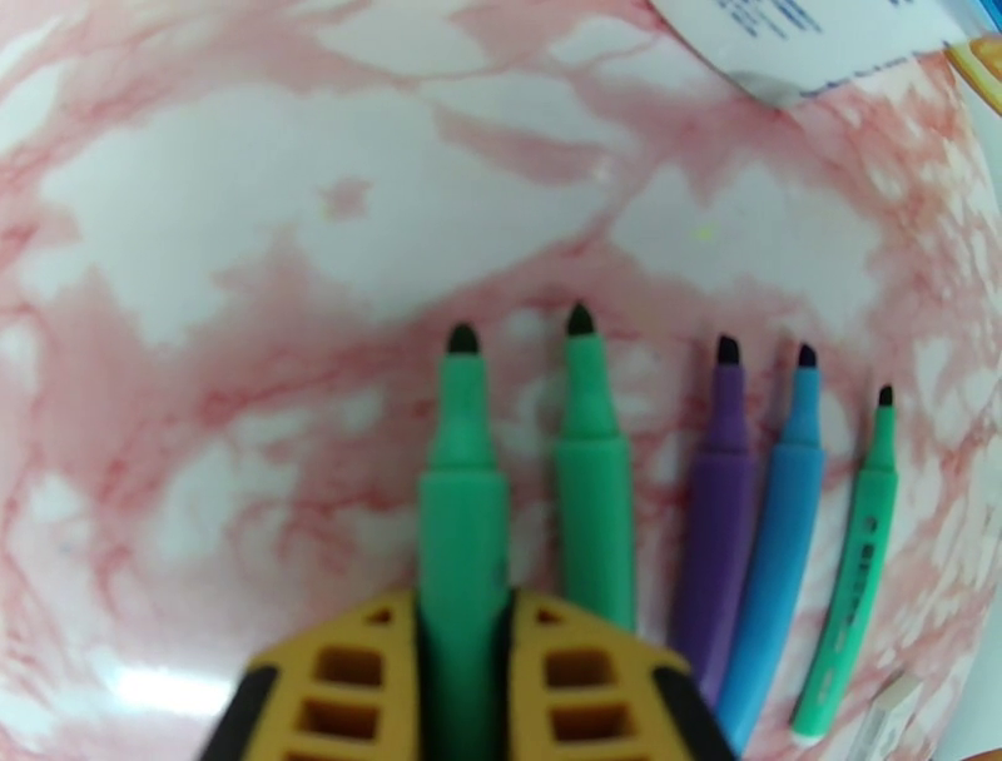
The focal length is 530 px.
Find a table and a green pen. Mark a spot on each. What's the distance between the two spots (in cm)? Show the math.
Table: pixel (188, 225), depth: about 9.3 cm
Green pen: pixel (461, 488), depth: about 7.9 cm
Offset in the image plane: about 7.4 cm
Depth offset = 9.3 - 7.9 = 1.4 cm
Straight-line distance = sqrt(offset in the image plane^2 + depth offset^2) = sqrt(7.4^2 + 1.4^2) = 7.5 cm
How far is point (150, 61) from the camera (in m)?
0.092
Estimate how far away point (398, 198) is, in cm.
10.2
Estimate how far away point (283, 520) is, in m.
0.095
